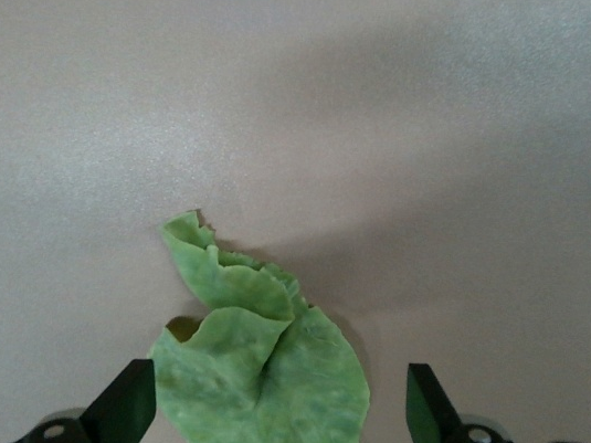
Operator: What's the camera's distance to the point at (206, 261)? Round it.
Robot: 0.19 m
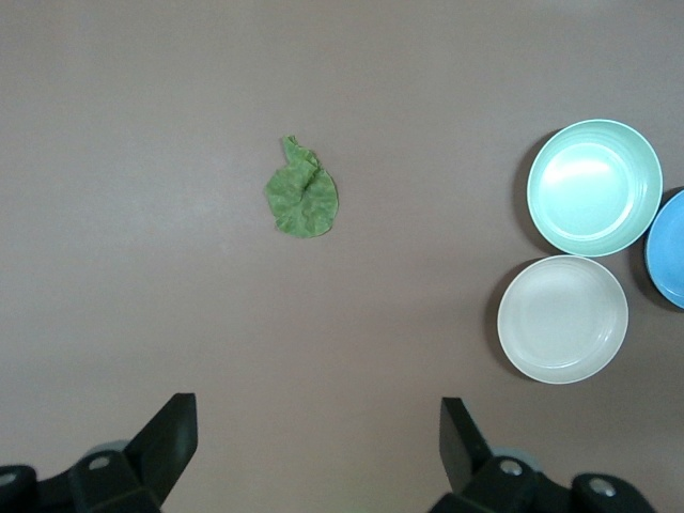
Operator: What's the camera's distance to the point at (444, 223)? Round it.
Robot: 0.62 m
